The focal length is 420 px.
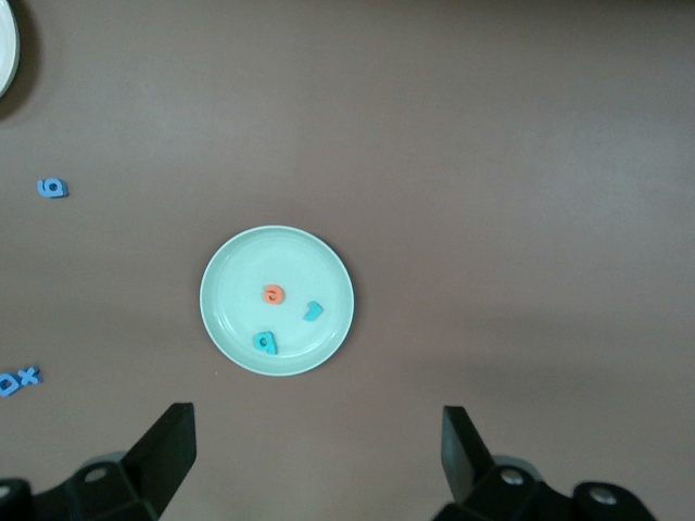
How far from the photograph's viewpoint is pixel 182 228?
55.6 cm

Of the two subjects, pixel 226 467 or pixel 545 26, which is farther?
pixel 226 467

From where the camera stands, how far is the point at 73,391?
596mm

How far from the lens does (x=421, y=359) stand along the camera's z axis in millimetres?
571

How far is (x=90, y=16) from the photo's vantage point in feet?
1.71

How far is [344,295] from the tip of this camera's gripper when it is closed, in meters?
0.38

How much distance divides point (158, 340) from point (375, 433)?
1.082ft

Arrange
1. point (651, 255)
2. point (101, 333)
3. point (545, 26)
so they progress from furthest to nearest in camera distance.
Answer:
point (101, 333), point (651, 255), point (545, 26)

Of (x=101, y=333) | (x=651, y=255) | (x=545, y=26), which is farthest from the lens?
(x=101, y=333)

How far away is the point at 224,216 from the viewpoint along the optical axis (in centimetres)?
55.1

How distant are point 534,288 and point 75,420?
672 mm

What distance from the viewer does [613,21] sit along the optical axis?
19.72 inches

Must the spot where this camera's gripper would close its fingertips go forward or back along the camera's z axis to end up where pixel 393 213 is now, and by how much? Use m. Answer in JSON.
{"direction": "forward", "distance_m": 0.380}

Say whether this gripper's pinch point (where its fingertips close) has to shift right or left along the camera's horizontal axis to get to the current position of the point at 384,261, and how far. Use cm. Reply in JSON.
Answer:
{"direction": "right", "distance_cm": 5.6}

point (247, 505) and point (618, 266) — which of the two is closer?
point (618, 266)

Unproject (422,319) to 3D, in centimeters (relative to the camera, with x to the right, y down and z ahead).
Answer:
(9.7, 7.7, 56.2)

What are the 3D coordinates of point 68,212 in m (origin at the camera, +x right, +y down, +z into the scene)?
(-0.377, -0.067, 0.558)

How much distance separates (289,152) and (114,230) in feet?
0.85

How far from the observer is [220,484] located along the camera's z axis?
0.61 meters

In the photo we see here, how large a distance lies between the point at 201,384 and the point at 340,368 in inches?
7.78

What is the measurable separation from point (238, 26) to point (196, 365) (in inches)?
17.62

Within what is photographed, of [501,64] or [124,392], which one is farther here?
[124,392]

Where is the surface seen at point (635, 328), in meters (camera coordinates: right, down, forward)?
(0.380, 0.088, 0.554)

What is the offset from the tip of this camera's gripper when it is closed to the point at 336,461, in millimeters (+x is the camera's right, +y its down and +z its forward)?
(-9, 226, 434)

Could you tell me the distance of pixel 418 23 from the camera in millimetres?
509

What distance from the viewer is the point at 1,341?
1.928ft

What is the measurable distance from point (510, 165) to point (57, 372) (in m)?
0.68
